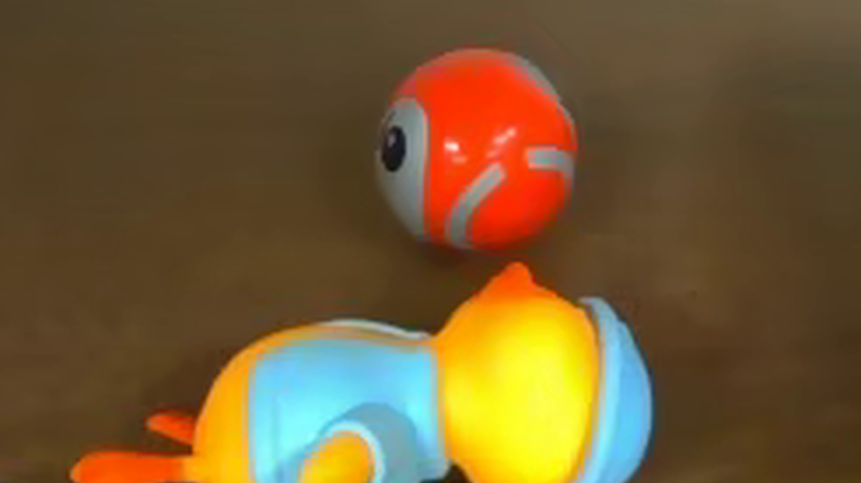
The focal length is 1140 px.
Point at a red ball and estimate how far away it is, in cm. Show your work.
Position in the image: (481, 134)
Edges: (379, 148), (575, 148)
Apparent size = 575 − 379 = 196 px
Physical size ≈ 5.5 cm
Distance from the camera = focal length × physical size ÷ apparent size = 1140 × 5.5 ÷ 196 = 32.0 cm
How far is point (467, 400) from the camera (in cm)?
24.8
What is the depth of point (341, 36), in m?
0.434
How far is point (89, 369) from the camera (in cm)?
30.6
